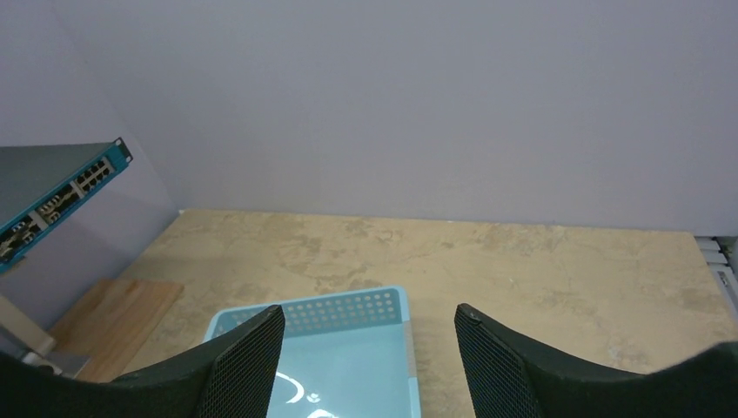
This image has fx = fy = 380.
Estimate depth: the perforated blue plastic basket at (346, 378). 54.2 centimetres.
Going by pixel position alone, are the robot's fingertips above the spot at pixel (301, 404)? Yes.
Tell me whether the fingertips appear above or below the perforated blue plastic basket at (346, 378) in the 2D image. In the 2D image, the fingertips are above the perforated blue plastic basket at (346, 378).
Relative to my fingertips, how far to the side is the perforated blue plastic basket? Roughly 3.7 centimetres left.
